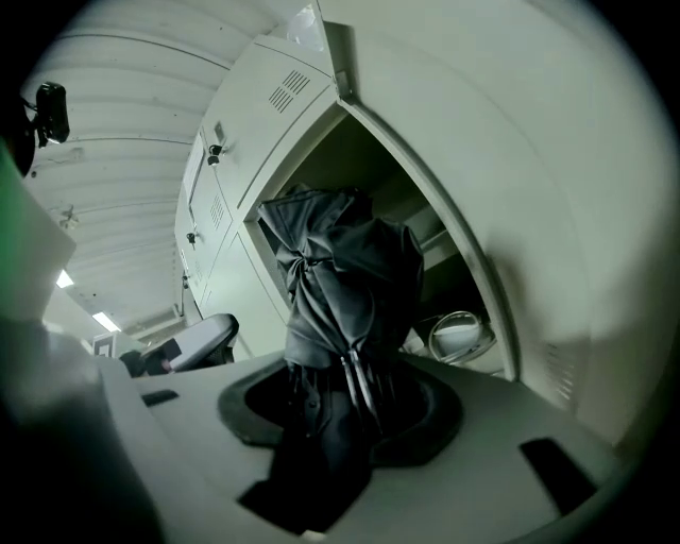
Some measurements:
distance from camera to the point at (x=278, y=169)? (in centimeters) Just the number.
20.4
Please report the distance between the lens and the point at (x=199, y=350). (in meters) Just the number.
0.112
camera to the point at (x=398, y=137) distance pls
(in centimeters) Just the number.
12.7
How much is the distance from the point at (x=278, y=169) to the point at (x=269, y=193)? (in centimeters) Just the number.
4.6
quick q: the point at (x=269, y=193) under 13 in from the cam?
yes
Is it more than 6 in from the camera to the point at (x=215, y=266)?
yes
